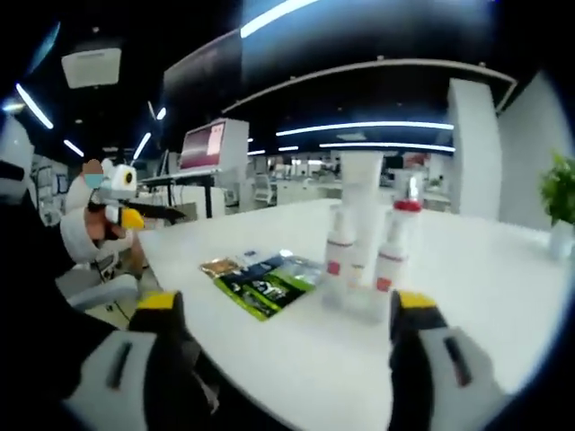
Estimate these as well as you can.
Could you estimate how far point (305, 137) is from the camera, in centimetres? Reply in plain English. The depth of point (305, 137) is 529 cm.
Q: distance between the upright bottles located at (338, 255) and point (305, 137), in centimetres? Reply in plain English. In the real scene, the upright bottles located at (338, 255) and point (305, 137) are separated by 560 cm, point to point.
how far away is point (242, 123) from the camera in this shot
Answer in centimetres. Reply in plain English. Relative to the camera, point (242, 123) sits at a depth of 472 cm.
Would the upright bottles located at (338, 255) be farther from the viewpoint than point (260, 145)? No
From the camera, how far is point (280, 132), in centimetres? Reply in plain English. Point (280, 132) appears at a camera distance of 547 cm.
Find the distance between point (242, 123) and point (313, 220). Answer in centimetres. Reply in plain English. The real-world distance between point (242, 123) and point (313, 220) is approximately 495 cm.
distance camera point (313, 220)
Answer in centimetres. Reply in plain English. Seen from the camera, point (313, 220) lies at a depth of 67 cm.
